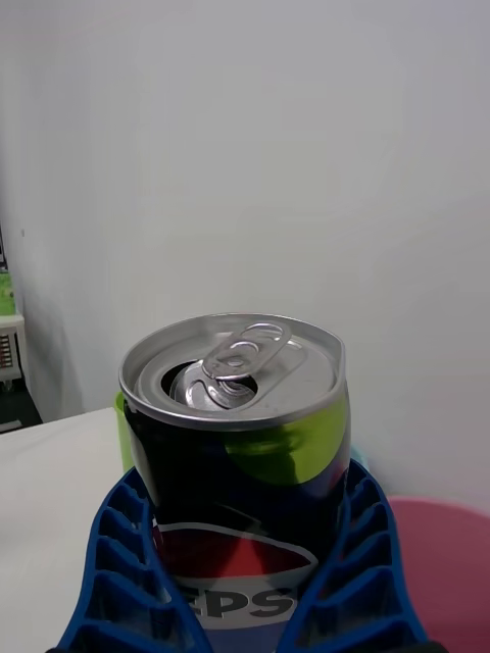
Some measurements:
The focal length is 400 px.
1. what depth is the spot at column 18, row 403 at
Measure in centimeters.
306.5 centimeters
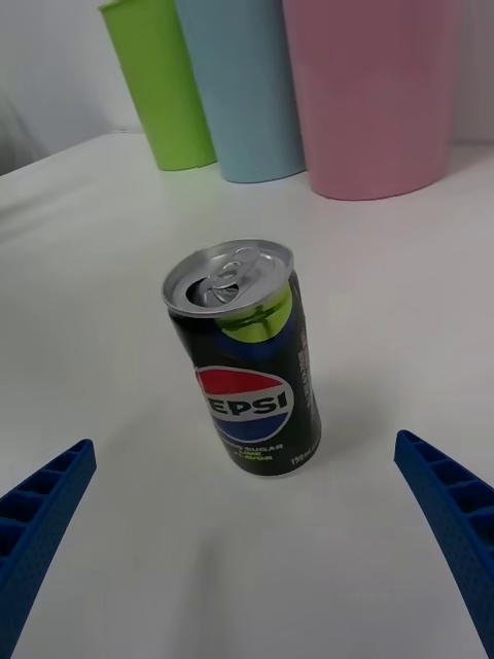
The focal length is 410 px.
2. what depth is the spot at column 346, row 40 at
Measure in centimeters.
33.2 centimeters
